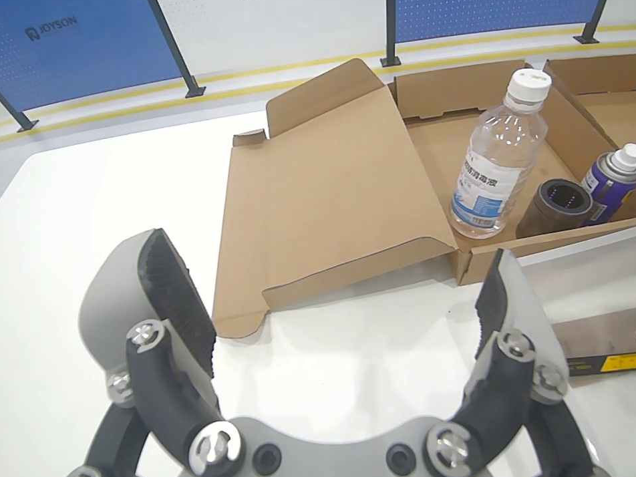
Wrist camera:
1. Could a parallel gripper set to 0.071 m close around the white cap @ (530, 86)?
yes
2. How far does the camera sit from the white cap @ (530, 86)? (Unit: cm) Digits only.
24.2
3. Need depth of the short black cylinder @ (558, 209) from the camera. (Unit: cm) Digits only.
30.2
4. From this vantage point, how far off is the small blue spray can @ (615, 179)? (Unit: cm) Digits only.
28.9
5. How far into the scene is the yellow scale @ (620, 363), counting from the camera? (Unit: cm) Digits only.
27.2
